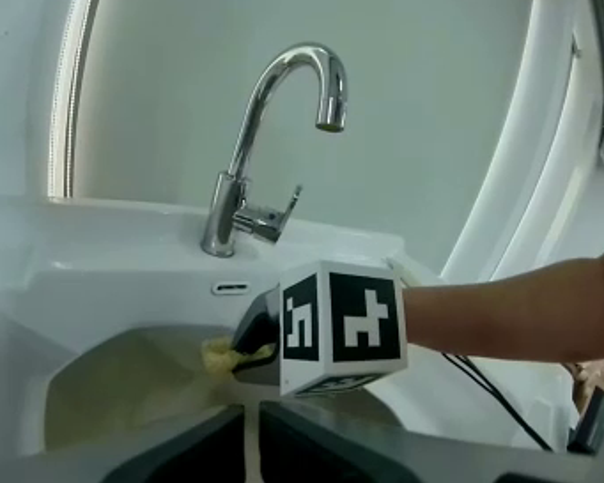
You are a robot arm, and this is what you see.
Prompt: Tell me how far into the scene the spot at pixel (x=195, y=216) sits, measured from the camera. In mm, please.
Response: 348mm or so.

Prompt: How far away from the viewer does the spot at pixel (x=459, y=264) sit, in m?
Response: That's 1.31m.

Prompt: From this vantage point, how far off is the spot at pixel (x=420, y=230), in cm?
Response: Close to 105cm.

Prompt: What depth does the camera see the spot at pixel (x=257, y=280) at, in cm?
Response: Around 35cm.

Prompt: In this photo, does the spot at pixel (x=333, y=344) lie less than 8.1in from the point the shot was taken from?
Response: Yes.

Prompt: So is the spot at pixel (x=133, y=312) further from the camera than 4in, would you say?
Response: Yes.

